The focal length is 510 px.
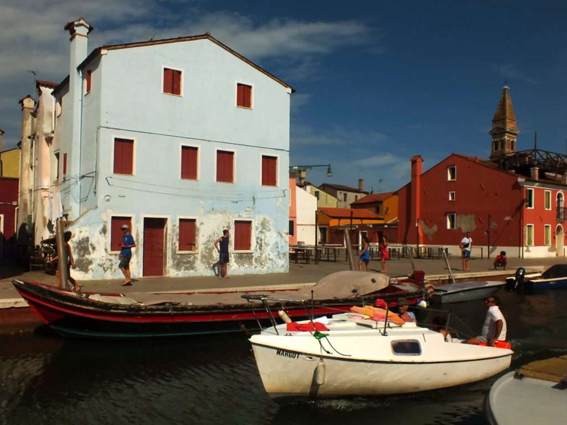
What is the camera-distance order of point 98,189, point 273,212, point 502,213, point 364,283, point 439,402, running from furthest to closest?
point 502,213
point 273,212
point 98,189
point 364,283
point 439,402

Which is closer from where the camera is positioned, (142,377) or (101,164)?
(142,377)

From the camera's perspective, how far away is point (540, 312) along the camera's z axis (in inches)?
727

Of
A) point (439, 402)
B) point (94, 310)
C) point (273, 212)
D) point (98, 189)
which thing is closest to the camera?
point (439, 402)

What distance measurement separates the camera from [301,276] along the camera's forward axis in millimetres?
20453

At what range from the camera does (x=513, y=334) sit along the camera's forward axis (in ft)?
47.4

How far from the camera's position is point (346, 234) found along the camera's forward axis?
2134 centimetres

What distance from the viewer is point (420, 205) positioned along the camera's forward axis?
44938 millimetres

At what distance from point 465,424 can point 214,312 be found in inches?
255

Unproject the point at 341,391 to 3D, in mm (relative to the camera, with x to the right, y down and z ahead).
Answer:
(976, 2994, 8477)

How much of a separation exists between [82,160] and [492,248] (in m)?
31.5

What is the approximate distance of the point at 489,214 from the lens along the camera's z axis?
3950 cm

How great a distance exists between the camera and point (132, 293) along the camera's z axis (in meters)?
13.3

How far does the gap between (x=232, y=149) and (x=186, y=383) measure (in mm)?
12976

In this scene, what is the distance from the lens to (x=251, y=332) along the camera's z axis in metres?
12.9

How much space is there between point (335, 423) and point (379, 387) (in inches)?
43.4

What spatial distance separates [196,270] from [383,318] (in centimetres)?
1160

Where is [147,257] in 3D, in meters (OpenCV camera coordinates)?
(-5.06, 1.68, 18.88)

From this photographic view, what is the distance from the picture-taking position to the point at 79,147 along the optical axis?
781 inches

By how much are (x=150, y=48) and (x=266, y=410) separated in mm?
15194

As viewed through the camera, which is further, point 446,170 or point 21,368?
point 446,170

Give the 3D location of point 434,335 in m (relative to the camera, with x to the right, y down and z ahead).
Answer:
(2.69, 2.18, 8.99)

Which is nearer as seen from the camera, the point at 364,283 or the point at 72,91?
the point at 364,283
